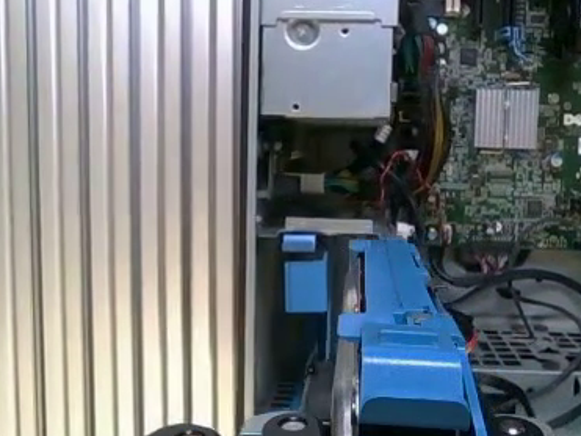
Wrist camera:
| pixel x=151, y=129 z distance from camera | 47.7 cm |
| pixel x=454, y=44 distance to camera | 42.2 cm |
| Distance (pixel x=454, y=44, pixel x=467, y=110) | 4.7 cm |
| pixel x=442, y=199 distance from lens | 43.6 cm |
| farther from viewpoint pixel x=57, y=432 vs pixel x=467, y=110 | pixel x=57, y=432 |
| nearest pick (pixel x=431, y=140, pixel x=49, y=118) | pixel x=431, y=140 |
